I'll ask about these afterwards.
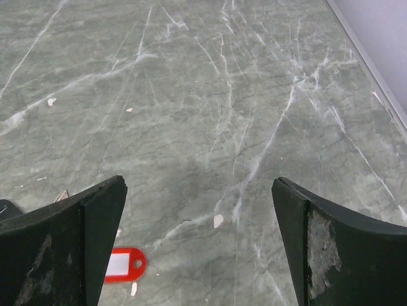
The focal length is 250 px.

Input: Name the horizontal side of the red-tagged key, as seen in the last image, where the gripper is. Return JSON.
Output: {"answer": "right"}
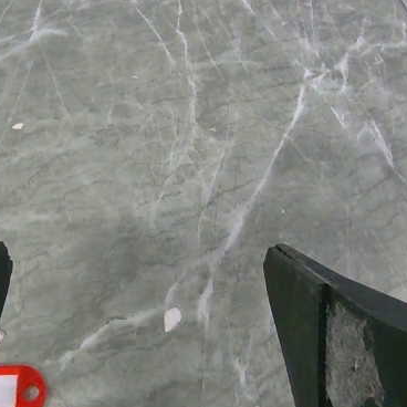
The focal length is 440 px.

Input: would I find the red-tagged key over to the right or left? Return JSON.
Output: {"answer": "left"}
